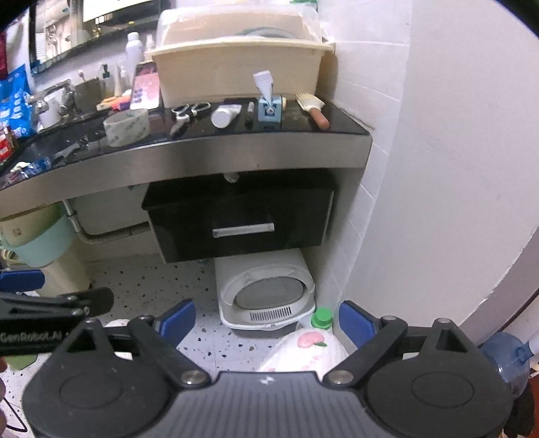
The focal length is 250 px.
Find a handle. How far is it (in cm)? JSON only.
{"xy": [268, 227], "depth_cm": 62.5}
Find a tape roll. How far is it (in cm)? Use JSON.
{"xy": [128, 126], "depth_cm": 34.4}
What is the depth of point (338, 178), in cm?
60.1
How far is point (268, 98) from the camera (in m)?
0.397
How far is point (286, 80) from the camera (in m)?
0.499
